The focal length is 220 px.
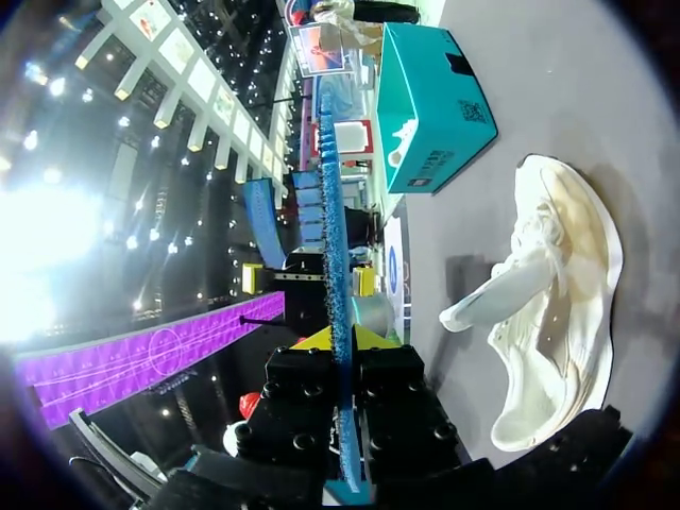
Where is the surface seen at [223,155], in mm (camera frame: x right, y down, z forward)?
(-3905, -2861, 6147)

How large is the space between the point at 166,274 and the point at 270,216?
13.235 ft

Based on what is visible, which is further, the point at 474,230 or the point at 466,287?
the point at 466,287

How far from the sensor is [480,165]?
1.099ft

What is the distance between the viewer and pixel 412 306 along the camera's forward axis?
926 mm

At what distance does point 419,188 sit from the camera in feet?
1.867

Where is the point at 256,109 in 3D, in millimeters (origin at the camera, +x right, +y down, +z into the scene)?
(-3493, -5335, 7336)

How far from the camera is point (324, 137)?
92mm

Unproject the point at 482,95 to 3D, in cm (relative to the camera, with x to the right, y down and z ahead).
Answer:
(23.3, -25.1, 26.4)

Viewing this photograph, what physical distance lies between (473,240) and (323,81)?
8529 mm

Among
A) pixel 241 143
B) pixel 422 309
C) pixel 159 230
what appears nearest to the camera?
pixel 422 309

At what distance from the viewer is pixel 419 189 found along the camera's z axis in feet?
1.893

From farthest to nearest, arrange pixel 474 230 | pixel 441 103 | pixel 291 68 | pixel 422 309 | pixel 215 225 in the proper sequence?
pixel 291 68, pixel 215 225, pixel 422 309, pixel 474 230, pixel 441 103

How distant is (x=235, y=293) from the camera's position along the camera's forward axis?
7001mm

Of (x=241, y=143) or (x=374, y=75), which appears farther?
(x=241, y=143)

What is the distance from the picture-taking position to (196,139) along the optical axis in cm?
495.5

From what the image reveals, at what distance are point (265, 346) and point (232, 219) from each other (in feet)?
14.844

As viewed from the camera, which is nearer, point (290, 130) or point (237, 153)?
point (237, 153)

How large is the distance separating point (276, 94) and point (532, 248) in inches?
401.95

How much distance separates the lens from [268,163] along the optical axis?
777.6 centimetres

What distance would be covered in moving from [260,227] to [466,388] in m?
7.928

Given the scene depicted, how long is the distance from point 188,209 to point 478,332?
678.2 cm

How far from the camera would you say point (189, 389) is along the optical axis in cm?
423.9
